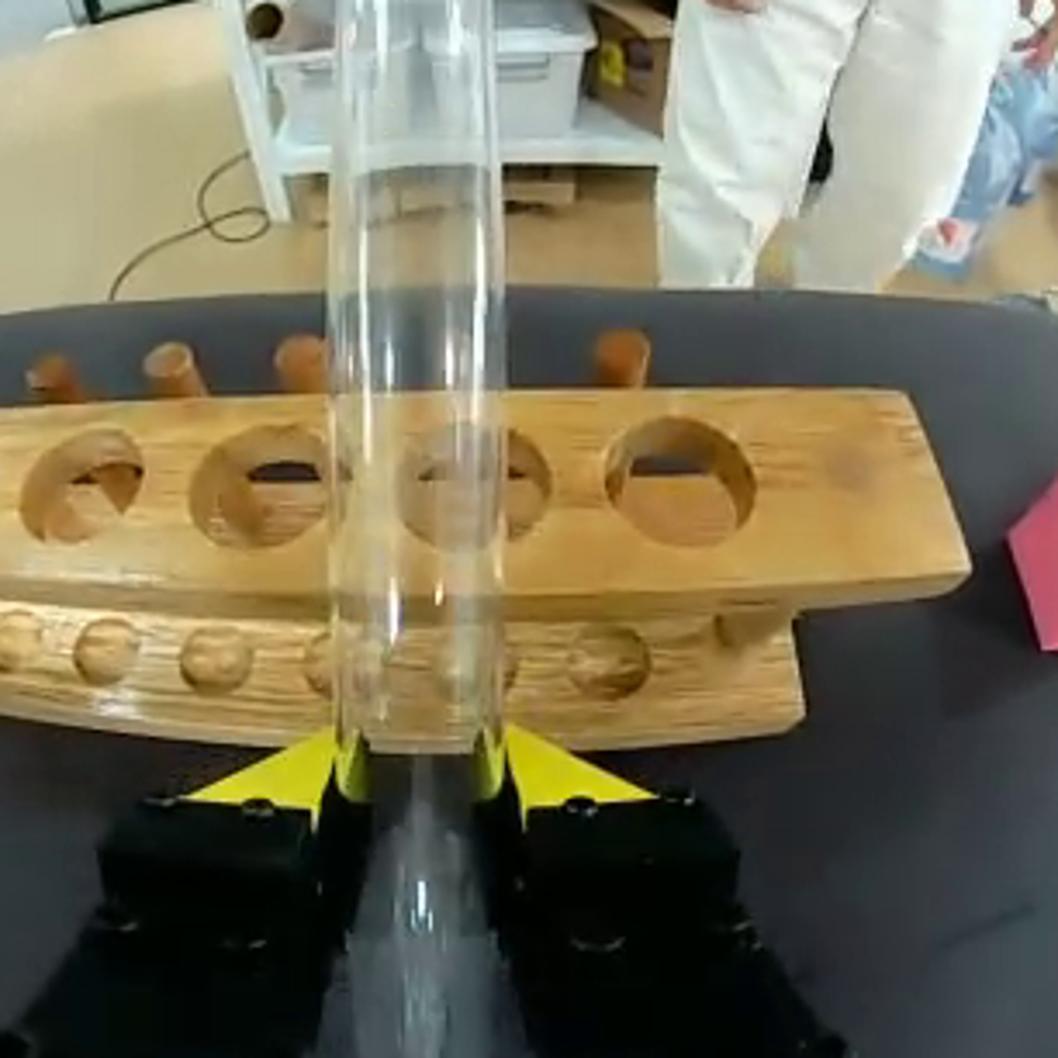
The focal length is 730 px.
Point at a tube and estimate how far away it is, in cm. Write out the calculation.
Location: (413, 267)
Edges: (333, 563), (499, 563)
Size in pixels = 499 - 333 = 166 px
Real size ≈ 2.0 cm
Depth = focal length * real size / size in pixels = 730 * 2.0 / 166 = 8.8 cm
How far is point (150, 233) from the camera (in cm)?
156.5
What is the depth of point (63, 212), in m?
1.667
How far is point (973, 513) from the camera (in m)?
0.184
